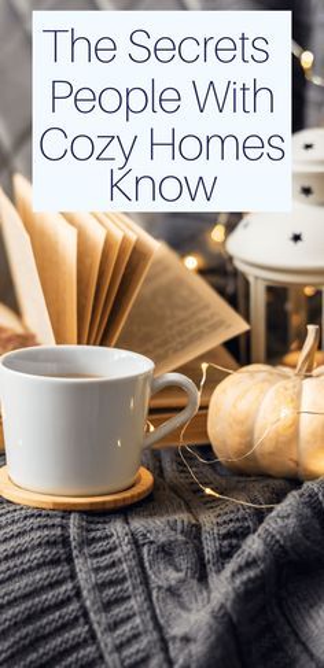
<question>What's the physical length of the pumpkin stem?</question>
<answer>About 0.031 m.</answer>
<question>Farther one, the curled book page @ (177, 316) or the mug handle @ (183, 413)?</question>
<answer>Farther: the curled book page</answer>
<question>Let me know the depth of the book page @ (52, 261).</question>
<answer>Depth: 1.128 m.</answer>
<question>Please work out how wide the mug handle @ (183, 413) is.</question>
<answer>My estimate is 0.027 m.</answer>
